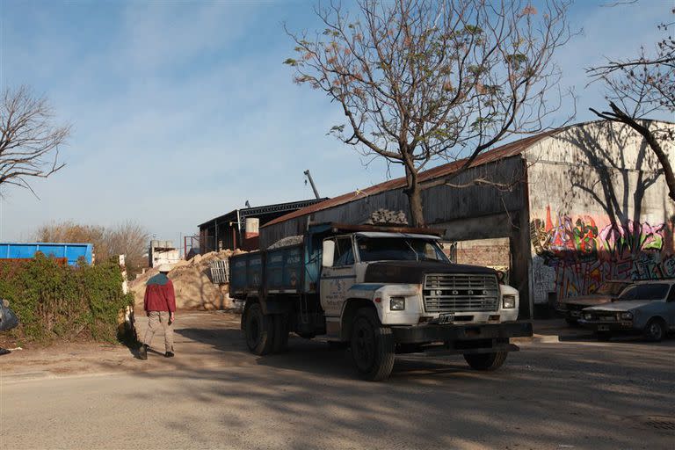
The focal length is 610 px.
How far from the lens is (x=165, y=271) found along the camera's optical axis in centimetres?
1314

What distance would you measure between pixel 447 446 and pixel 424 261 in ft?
16.1

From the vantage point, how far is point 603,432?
5.85 m

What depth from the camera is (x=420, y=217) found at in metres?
17.6

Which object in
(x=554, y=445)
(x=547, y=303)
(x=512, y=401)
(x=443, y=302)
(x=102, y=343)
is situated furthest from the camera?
(x=547, y=303)

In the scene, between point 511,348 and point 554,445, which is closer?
point 554,445

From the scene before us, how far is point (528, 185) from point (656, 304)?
748cm

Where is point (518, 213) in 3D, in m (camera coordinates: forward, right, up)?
(22.28, 6.56, 0.43)

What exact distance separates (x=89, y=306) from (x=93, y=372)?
2.98 metres

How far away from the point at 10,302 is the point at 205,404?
24.4 ft

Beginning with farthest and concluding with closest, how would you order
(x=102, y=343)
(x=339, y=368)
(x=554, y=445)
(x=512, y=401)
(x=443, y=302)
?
(x=102, y=343), (x=339, y=368), (x=443, y=302), (x=512, y=401), (x=554, y=445)

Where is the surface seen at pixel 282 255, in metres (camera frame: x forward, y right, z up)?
(12.07, -1.08, -0.60)

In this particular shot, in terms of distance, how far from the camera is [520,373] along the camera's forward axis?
9.66 meters

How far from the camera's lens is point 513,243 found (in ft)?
73.4

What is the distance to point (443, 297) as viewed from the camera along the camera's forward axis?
8.97 m

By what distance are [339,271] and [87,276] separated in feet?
21.1

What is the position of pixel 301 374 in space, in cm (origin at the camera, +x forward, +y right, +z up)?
(1009, -60, -246)

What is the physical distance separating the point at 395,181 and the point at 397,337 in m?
25.0

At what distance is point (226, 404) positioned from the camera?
7.51 meters

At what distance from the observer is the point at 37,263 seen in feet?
43.5

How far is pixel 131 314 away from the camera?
14.6 metres

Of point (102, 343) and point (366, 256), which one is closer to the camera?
point (366, 256)

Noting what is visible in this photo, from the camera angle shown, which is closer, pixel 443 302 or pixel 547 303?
pixel 443 302
